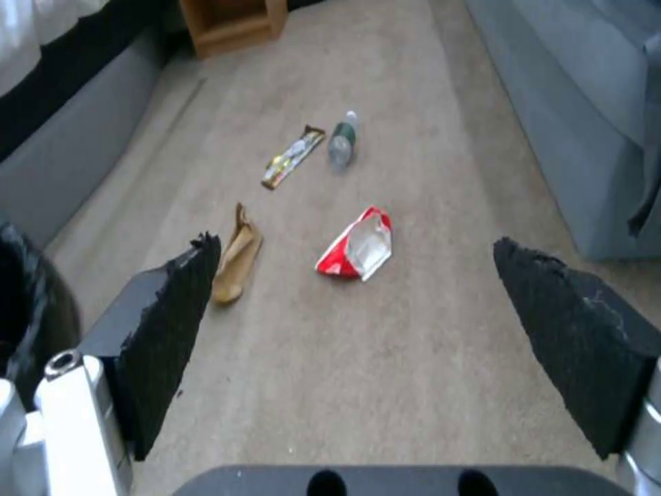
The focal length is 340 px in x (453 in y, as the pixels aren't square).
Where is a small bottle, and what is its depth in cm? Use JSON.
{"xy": [343, 140], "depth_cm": 79.6}
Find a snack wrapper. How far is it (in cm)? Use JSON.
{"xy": [363, 246], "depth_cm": 61.9}
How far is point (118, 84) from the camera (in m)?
1.20
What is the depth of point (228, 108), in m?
1.20
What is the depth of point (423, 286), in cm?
57.8
